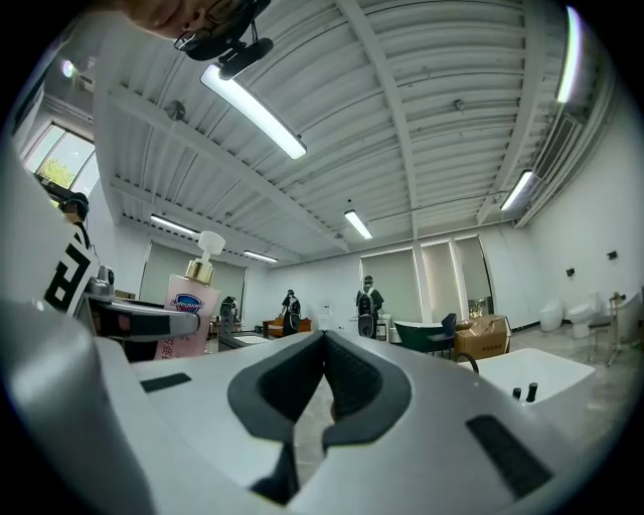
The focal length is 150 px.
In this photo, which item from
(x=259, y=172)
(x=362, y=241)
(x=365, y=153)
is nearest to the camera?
(x=365, y=153)

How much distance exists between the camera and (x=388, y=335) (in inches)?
137.93

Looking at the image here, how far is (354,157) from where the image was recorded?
1828mm

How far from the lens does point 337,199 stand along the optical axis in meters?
2.711

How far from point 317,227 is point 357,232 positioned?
1.277 meters

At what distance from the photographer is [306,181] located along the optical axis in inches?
88.09

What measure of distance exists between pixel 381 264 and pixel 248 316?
5285 millimetres

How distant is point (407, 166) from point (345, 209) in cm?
150.2

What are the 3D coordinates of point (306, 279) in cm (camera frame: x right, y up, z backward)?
(-68.7, -83.2, -560.3)

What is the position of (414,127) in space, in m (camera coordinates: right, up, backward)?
(1.056, 1.538, -1.323)

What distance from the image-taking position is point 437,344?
8.175 feet

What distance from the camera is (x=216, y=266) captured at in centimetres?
492.4

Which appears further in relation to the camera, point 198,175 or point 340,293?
point 340,293

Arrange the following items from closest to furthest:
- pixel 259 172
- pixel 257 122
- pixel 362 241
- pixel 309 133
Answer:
pixel 257 122
pixel 309 133
pixel 259 172
pixel 362 241

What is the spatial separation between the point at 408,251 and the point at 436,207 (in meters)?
1.630

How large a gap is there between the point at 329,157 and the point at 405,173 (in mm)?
1198

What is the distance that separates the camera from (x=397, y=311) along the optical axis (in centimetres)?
386.9

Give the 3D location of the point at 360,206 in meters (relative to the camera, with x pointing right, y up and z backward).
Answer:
(0.718, 1.006, -2.927)

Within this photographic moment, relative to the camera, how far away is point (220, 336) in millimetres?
1455

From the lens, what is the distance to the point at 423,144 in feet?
4.951

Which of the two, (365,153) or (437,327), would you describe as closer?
(365,153)

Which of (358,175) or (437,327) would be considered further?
(437,327)

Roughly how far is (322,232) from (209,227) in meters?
2.737
